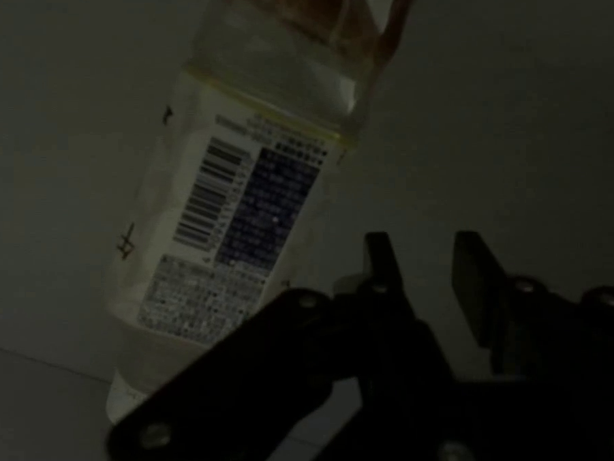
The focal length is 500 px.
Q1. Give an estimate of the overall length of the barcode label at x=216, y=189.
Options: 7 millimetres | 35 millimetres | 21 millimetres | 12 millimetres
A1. 35 millimetres

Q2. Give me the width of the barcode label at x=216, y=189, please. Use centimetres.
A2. 1.2 centimetres

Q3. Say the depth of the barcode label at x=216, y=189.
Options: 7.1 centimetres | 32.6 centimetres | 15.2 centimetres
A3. 15.2 centimetres

